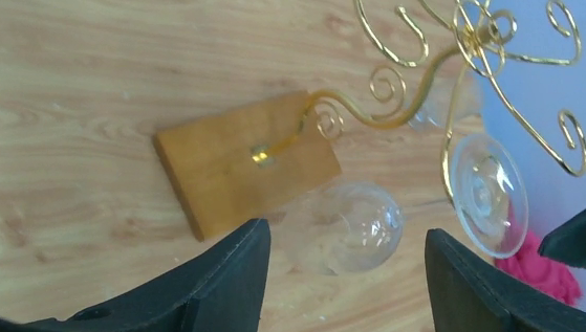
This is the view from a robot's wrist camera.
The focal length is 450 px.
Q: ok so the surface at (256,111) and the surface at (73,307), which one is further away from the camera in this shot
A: Probably the surface at (256,111).
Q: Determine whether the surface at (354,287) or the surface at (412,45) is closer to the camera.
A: That's the surface at (354,287).
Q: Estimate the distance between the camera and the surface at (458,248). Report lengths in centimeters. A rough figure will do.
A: About 11 cm.
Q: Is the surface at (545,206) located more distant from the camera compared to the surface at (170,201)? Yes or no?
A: Yes.
